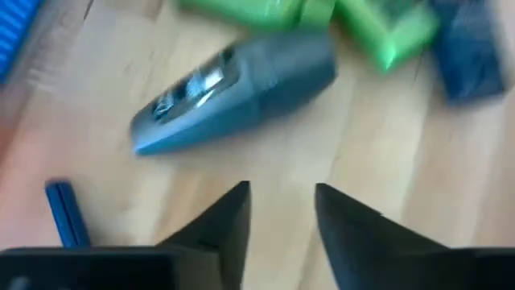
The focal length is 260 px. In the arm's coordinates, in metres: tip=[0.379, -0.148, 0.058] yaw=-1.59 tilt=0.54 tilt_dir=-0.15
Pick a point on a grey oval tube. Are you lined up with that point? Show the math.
Grey oval tube: pixel (233, 92)
Spot straight below the gripper: (271, 194)
Offset right in the picture ≈ -0.021 m
Offset up in the picture ≈ 0.045 m
Picture right, in the arm's axes = (cos(yaw), sin(yaw)) = (cos(-1.59), sin(-1.59)) = (-0.019, -1.000)
Picture up, in the arm's axes = (-sin(yaw), cos(yaw)) = (1.000, -0.019)
Move = offset right × picture right + offset up × picture up = -0.021 × (-0.019, -1.000) + 0.045 × (1.000, -0.019) = (0.045, 0.020) m
Goal = tip + move = (0.379, -0.148) + (0.045, 0.020) = (0.424, -0.128) m
Length of the move = √(0.045² + 0.020²) = 0.049 m
Lined up (within 0.02 m)? 0.049 ≥ 0.02, so no
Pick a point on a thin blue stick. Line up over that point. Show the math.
Thin blue stick: pixel (65, 213)
Spot straight below the gripper: (271, 194)
Offset right in the picture ≈ -0.116 m
Offset up in the picture ≈ -0.010 m
Picture right, in the arm's axes = (cos(yaw), sin(yaw)) = (cos(-1.59), sin(-1.59)) = (-0.019, -1.000)
Picture up, in the arm's axes = (-sin(yaw), cos(yaw)) = (1.000, -0.019)
Move = offset right × picture right + offset up × picture up = -0.116 × (-0.019, -1.000) + (-0.010) × (1.000, -0.019) = (-0.008, 0.116) m
Goal = tip + move = (0.379, -0.148) + (-0.008, 0.116) = (0.371, -0.032) m
Length of the move = √((-0.008)² + 0.116²) = 0.116 m
Lined up to begin with (within 0.02 m)? 0.116 ≥ 0.02, so no
